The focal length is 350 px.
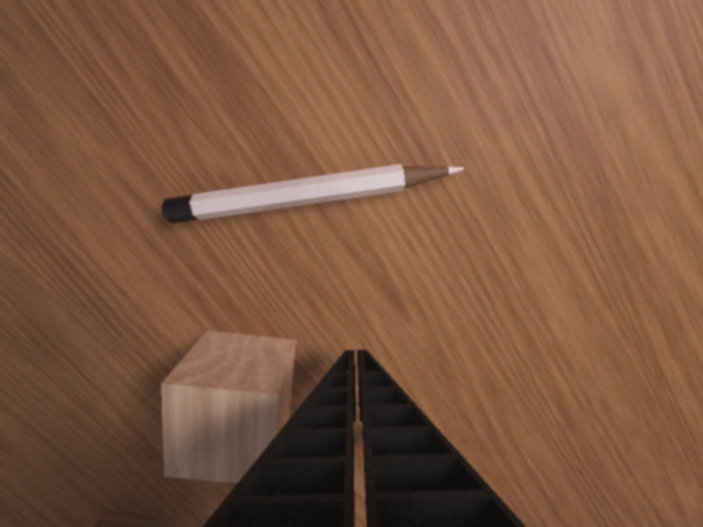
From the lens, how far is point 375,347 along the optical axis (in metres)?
0.159

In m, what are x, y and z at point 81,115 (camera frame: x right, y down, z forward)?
(-0.102, -0.056, 0.133)

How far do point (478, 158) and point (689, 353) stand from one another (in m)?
0.135

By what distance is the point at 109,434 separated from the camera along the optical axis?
17.1 cm

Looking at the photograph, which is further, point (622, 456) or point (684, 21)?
point (622, 456)

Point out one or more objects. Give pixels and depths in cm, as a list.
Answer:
- cube (225, 405): 12.1 cm
- pencil (300, 192): 13.1 cm

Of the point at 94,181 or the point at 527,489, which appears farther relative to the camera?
the point at 527,489

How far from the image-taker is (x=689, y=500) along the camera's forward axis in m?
0.183

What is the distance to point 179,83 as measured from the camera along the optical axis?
13.0 centimetres

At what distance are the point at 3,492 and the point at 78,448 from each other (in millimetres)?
52

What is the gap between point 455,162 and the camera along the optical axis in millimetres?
138

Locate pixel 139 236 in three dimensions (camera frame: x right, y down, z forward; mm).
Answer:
(-88, -11, 145)

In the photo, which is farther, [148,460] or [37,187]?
[148,460]

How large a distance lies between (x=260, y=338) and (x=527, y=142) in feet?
0.447

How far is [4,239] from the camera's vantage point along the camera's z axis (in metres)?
0.146

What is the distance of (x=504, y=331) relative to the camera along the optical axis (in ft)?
0.515

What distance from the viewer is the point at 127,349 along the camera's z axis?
159 millimetres
